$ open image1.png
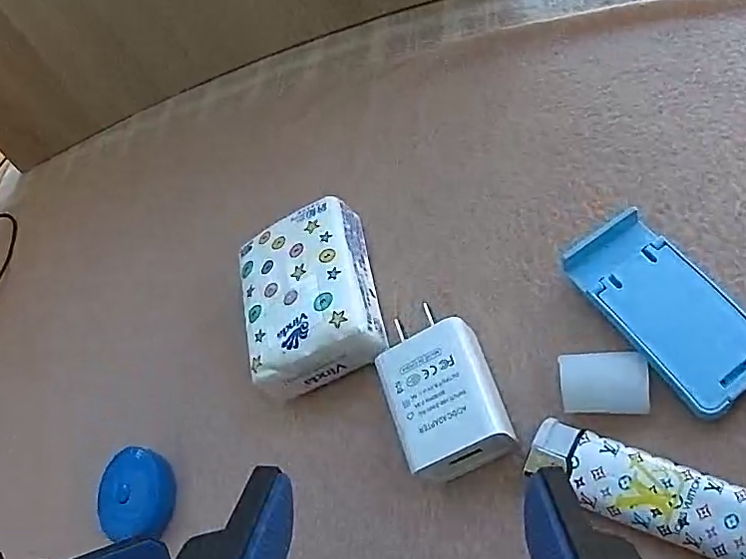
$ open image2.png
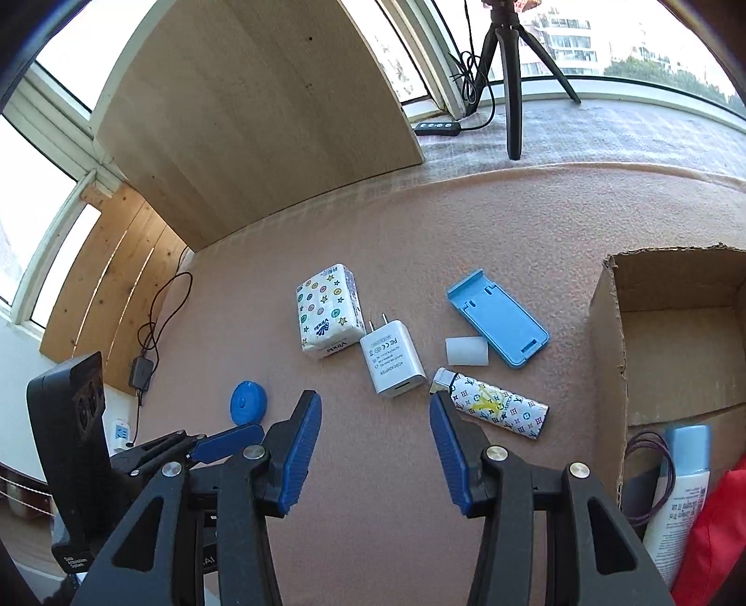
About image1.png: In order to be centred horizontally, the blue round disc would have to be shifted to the right.
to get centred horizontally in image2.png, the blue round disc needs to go right.
